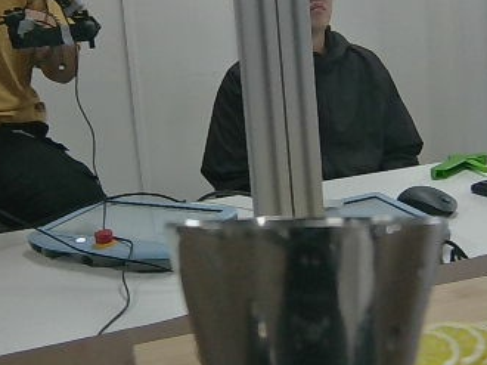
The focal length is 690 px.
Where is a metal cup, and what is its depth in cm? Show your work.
Location: (307, 308)
Opposite edges: (194, 332), (419, 332)
Apparent size = 419 - 194 = 225 px
Real size: about 5.4 cm
Depth = focal length * real size / apparent size = 690 * 5.4 / 225 = 16.6 cm
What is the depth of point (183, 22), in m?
2.558
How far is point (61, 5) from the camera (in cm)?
121.6
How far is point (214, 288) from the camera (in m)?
0.160
